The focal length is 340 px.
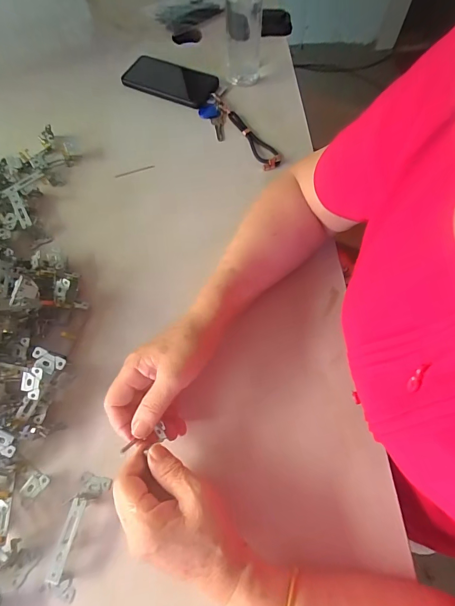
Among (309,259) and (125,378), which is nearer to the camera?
(125,378)

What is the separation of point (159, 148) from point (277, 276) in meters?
0.320

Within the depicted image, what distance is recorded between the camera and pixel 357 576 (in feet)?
0.988

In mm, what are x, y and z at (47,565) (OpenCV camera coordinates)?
(-175, 256, 329)

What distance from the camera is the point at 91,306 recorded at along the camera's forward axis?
0.426 meters

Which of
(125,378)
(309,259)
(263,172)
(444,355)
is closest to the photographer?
(444,355)

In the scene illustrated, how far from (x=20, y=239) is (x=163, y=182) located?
22.2 centimetres

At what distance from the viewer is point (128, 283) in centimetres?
45.3

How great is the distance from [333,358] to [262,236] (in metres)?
0.166

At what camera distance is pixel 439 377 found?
23.3cm

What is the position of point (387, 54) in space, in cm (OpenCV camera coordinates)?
(89.6, -139.1, 188.8)

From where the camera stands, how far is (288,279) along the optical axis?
0.425 meters

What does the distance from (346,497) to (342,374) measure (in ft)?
0.410

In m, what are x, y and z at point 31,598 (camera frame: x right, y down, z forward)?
(-0.185, 0.280, 0.319)

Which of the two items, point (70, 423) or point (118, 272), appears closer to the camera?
point (70, 423)

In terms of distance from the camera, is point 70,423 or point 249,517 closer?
point 249,517

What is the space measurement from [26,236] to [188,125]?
319 mm

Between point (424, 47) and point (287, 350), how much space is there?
2446mm

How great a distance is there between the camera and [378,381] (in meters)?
0.281

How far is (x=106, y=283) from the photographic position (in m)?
0.447

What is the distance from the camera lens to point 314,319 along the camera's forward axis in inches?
16.30

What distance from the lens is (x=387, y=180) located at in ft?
0.937

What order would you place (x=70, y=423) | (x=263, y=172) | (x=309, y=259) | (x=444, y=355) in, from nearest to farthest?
(x=444, y=355)
(x=70, y=423)
(x=309, y=259)
(x=263, y=172)
